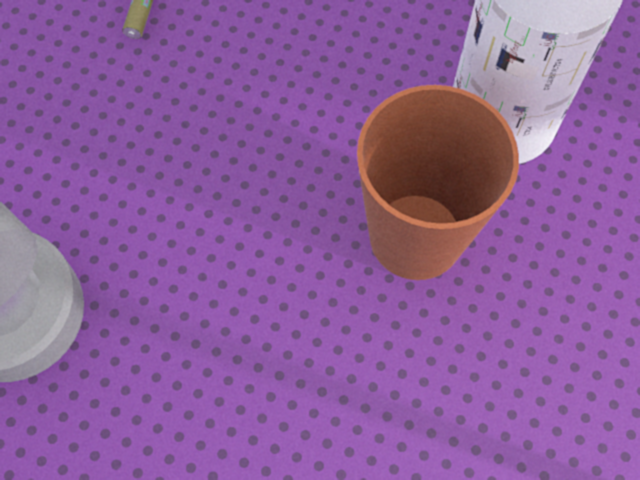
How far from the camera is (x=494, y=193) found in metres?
0.510

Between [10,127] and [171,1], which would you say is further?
[171,1]

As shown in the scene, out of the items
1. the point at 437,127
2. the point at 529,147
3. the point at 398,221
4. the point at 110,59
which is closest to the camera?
the point at 398,221

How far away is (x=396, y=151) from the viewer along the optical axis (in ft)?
1.779

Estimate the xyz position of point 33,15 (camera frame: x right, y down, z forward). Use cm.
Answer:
(-20.8, -16.3, 65.3)

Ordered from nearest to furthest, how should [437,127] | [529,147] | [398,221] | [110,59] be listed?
[398,221], [437,127], [529,147], [110,59]

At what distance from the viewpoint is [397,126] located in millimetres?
519

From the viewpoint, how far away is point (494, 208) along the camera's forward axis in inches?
18.50

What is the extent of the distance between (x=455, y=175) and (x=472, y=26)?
0.300 feet

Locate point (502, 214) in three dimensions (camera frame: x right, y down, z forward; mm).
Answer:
(121, -17, 594)

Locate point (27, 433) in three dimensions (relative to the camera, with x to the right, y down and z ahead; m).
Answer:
(-0.175, 0.116, 0.538)

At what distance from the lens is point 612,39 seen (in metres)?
0.647

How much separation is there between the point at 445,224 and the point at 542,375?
0.476ft

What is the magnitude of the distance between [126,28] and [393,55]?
0.190m

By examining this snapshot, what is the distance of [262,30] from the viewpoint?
649mm

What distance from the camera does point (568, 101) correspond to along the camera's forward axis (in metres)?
0.553

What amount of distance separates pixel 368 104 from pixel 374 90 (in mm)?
12

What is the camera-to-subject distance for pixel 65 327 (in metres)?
0.536

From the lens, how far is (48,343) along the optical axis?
527mm

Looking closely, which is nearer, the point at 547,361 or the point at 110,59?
the point at 547,361

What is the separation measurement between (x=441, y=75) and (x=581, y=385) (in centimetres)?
23.4

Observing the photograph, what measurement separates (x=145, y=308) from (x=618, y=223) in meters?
0.313

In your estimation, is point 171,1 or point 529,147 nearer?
point 529,147
